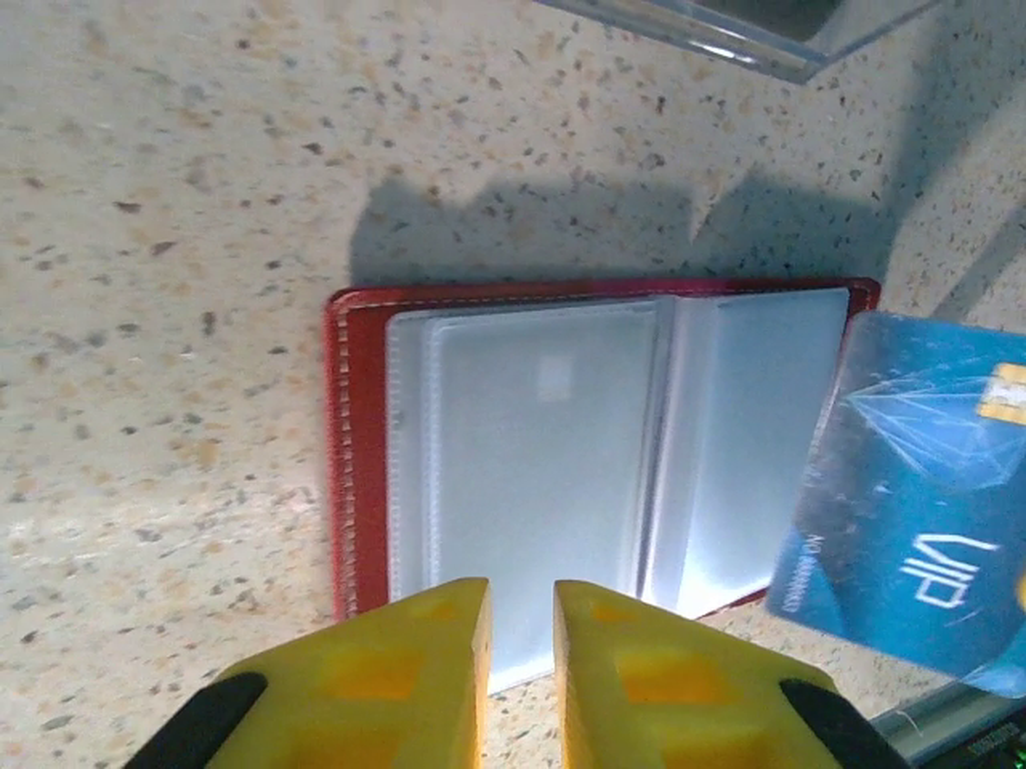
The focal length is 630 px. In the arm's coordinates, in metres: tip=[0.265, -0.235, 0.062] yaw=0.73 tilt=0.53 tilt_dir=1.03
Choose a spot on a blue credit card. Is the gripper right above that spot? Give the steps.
Blue credit card: at (903, 561)
Going straight down, the gripper lands at: (421, 494)
Error right in the picture ≈ 0.097 m
Error up in the picture ≈ -0.021 m
Picture right, in the arm's axes = (cos(yaw), sin(yaw)) = (cos(0.73), sin(0.73)) = (0.745, 0.667)
Picture up, in the arm's axes = (-sin(yaw), cos(yaw)) = (-0.667, 0.745)
Move = error right × picture right + error up × picture up = 0.097 × (0.745, 0.667) + (-0.021) × (-0.667, 0.745) = (0.086, 0.049) m
Target = tip + move = (0.265, -0.235) + (0.086, 0.049) = (0.351, -0.186) m
Distance to move = √(0.086² + 0.049²) = 0.099 m
Lined up (within 0.02 m)? 0.099 ≥ 0.02, so no
